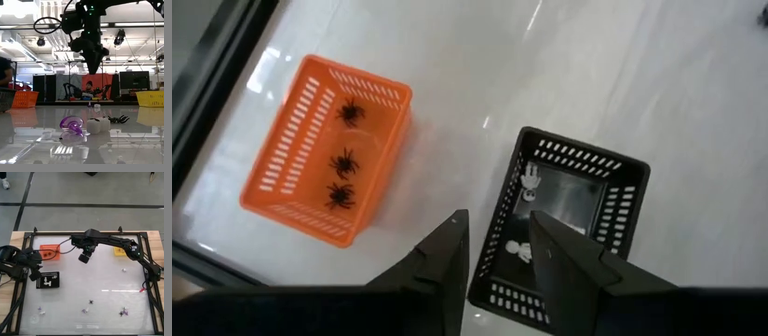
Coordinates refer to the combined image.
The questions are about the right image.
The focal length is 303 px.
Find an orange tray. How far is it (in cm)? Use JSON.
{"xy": [312, 153], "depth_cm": 31.6}
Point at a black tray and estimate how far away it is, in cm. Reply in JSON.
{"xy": [617, 201], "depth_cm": 26.9}
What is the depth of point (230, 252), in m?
0.317
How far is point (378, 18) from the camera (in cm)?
34.3
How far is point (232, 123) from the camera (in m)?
0.338
